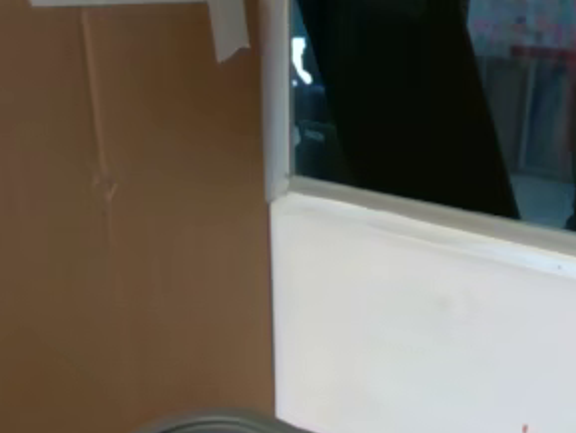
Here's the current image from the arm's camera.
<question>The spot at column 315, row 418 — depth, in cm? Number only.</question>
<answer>85.4</answer>
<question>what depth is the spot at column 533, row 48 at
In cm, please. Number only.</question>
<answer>61.2</answer>
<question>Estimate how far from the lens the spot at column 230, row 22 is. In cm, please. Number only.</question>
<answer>70.7</answer>
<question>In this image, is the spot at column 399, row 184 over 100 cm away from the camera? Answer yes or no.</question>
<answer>No.</answer>
